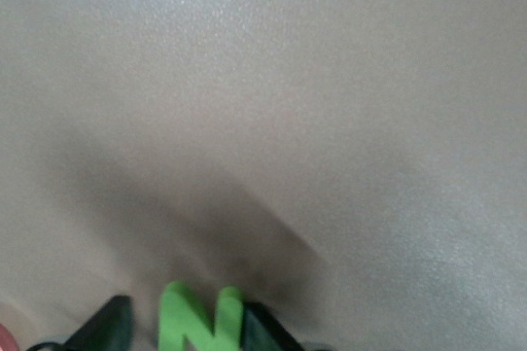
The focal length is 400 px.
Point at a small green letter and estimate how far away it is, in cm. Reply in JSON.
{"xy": [183, 317], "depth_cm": 14.2}
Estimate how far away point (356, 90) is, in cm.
13.1
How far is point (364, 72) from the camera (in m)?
0.13
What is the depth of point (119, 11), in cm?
13.2
